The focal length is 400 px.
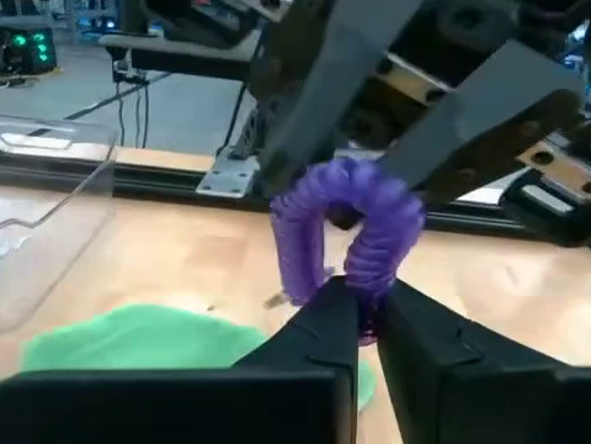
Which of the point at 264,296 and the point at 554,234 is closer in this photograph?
the point at 554,234

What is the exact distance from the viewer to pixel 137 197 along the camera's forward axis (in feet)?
1.54

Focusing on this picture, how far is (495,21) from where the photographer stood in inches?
4.40

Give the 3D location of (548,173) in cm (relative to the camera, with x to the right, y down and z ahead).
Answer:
(8.4, -1.6, 12.9)

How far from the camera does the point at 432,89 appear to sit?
0.385 ft

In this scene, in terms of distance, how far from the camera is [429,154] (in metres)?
0.12

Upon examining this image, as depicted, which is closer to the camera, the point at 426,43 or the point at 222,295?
the point at 426,43

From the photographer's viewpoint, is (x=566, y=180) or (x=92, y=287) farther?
(x=92, y=287)

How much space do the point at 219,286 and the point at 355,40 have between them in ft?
0.94

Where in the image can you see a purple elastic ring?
(345, 222)

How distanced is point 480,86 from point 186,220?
0.37 m

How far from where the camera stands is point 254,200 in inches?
18.58

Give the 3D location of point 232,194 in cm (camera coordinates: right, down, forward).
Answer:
(-7.4, -3.2, 47.2)

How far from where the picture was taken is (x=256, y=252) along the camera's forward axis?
404 mm

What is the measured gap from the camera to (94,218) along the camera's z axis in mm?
413

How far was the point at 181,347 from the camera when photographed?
0.936 ft

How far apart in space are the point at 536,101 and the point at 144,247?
354mm

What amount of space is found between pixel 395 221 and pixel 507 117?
55mm
